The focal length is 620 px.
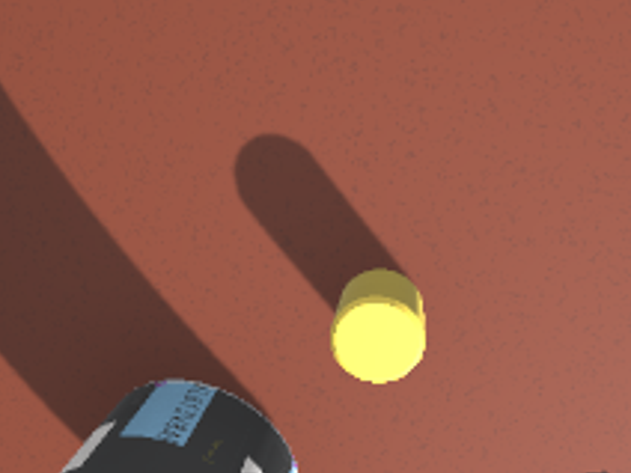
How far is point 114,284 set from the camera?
18.2 cm

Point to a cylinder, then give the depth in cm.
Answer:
(379,325), 14.6 cm

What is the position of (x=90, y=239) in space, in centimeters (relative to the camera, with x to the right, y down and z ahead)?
(-6.9, 0.2, 18.0)

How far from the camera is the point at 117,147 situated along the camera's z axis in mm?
171

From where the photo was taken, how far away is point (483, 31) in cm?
14.8

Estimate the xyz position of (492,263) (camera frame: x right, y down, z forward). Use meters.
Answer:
(0.048, 0.008, 0.162)

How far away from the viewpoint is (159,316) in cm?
18.2

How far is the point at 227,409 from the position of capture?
17.2 centimetres

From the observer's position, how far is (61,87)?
0.556 feet

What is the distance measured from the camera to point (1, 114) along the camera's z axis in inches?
6.88

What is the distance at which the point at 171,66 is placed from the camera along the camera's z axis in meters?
0.16
